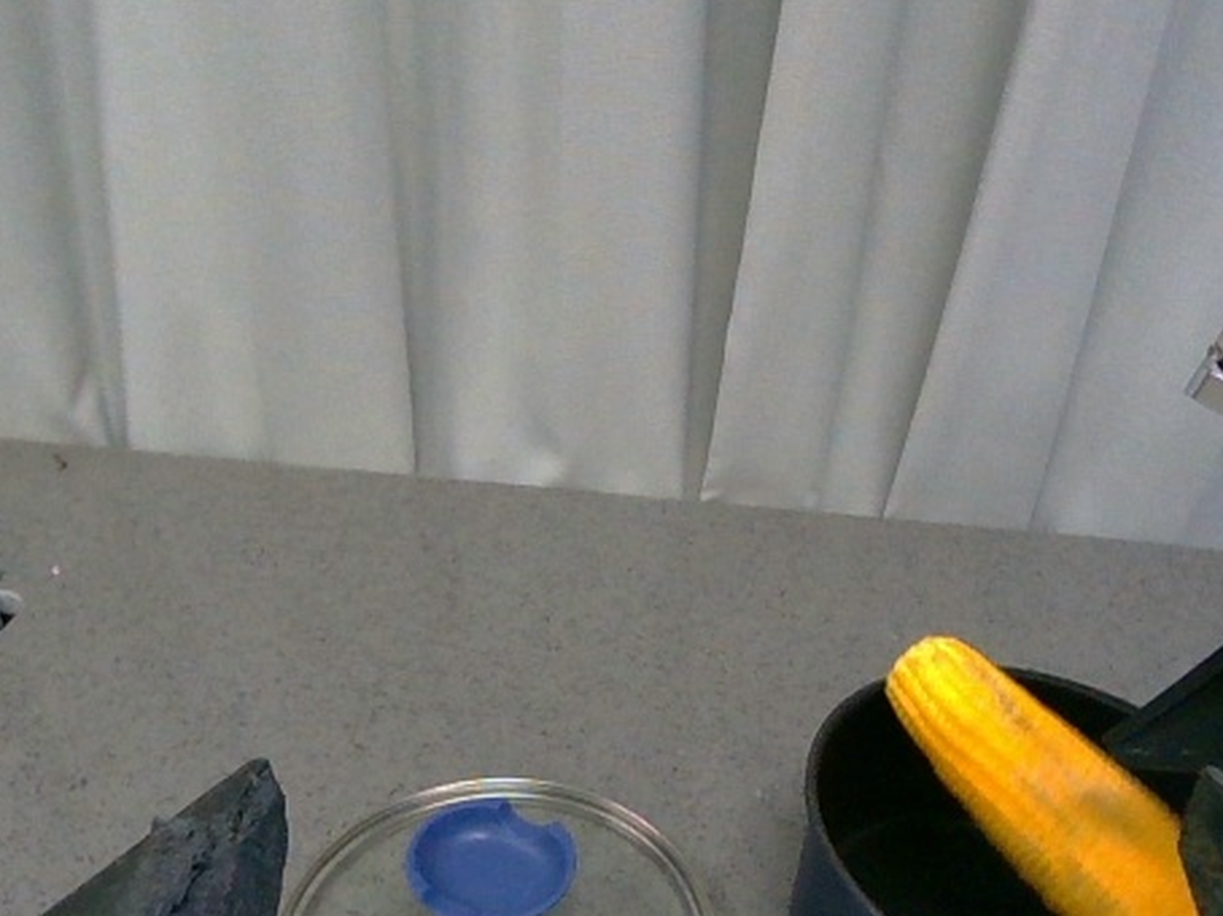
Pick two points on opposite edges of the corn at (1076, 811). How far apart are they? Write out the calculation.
True span ≈ 4.6 cm
Edge pixels: (1016, 866), (1122, 770)
Span in the image = √((1122 − 1016)² + (866 − 770)²) = 143 px
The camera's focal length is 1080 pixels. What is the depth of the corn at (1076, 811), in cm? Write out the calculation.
Depth = focal length × true span / span in the image = 1080 × 4.6 / 143 = 34.7 cm
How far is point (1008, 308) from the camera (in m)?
0.636
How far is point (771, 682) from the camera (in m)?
0.575
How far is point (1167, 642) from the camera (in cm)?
63.3
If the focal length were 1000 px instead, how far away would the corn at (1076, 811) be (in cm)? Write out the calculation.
Depth = focal length × true span / span in the image = 1000 × 4.6 / 143 = 32.2 cm
